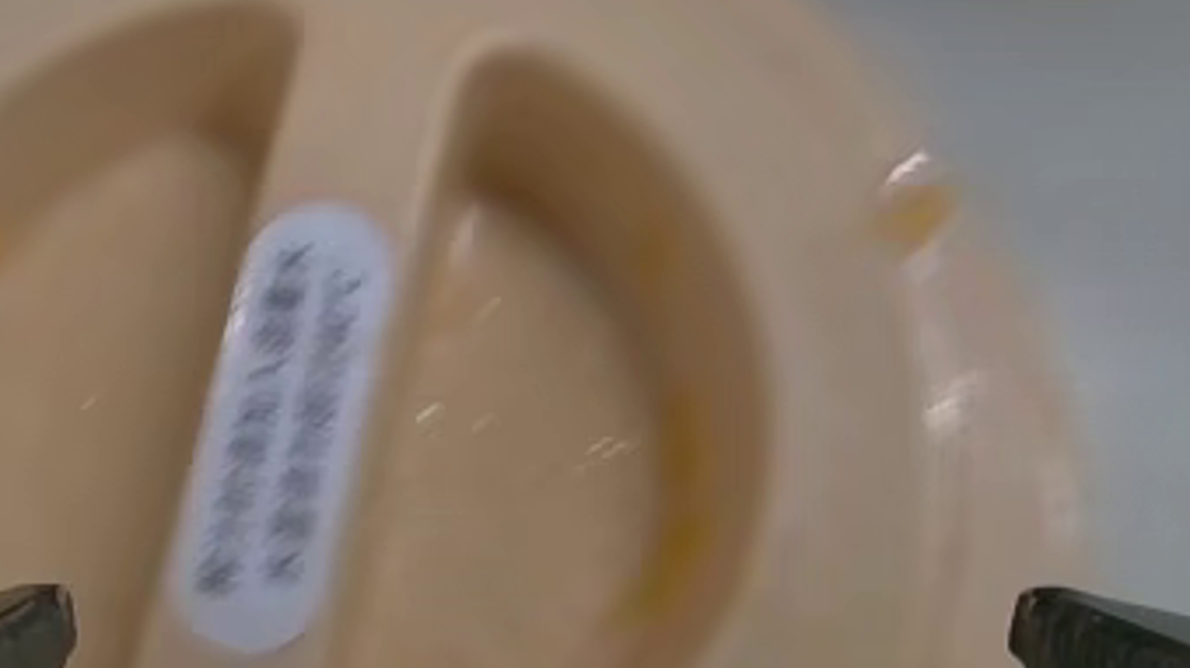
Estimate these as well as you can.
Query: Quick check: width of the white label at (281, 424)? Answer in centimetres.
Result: 1.3 cm
